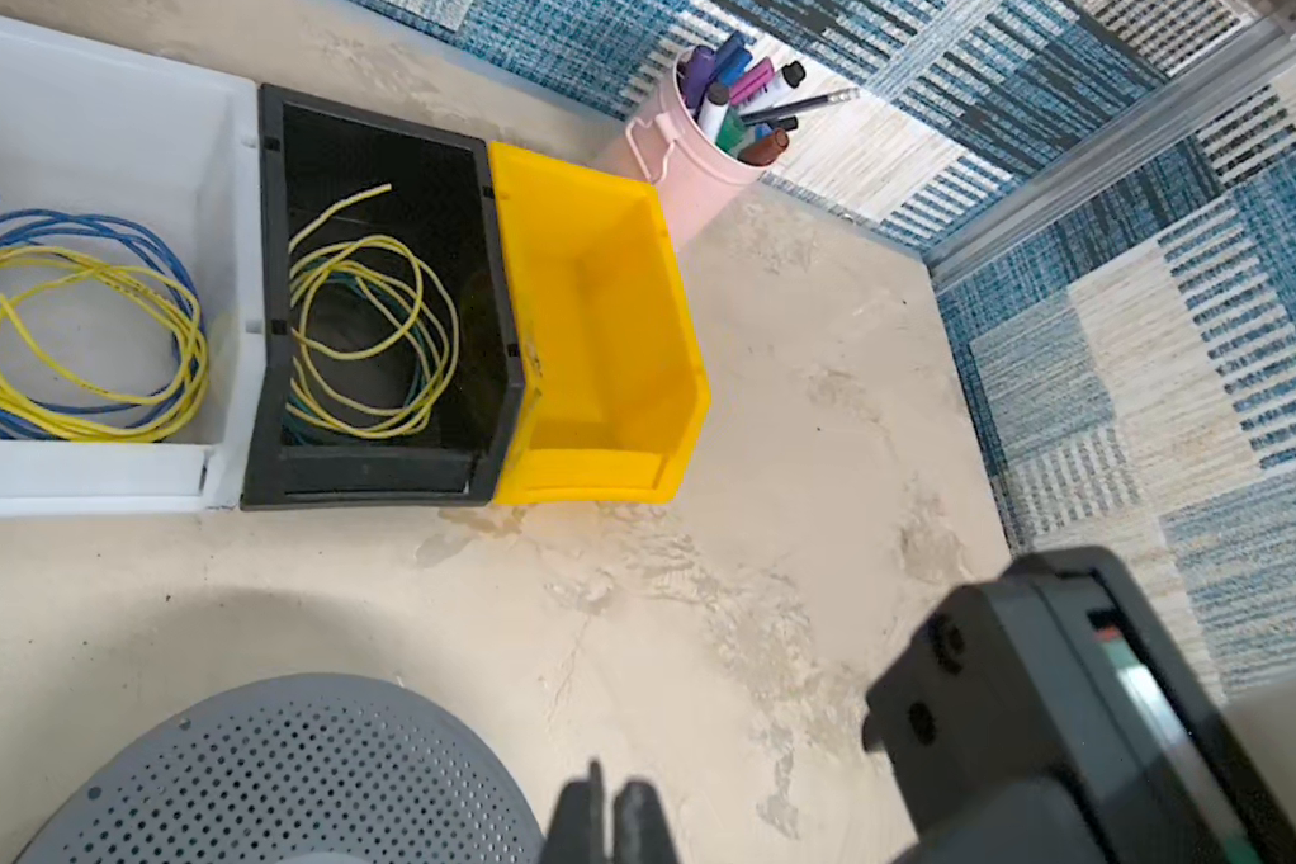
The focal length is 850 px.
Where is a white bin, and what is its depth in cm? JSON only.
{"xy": [75, 126], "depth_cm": 38.6}
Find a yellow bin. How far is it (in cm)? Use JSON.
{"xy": [616, 395], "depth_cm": 54.4}
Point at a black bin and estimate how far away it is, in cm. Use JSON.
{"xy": [329, 152], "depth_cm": 43.9}
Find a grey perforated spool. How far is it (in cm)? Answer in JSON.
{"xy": [312, 797], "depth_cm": 30.2}
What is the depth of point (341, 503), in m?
0.392
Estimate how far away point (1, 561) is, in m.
0.337
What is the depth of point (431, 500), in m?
0.417
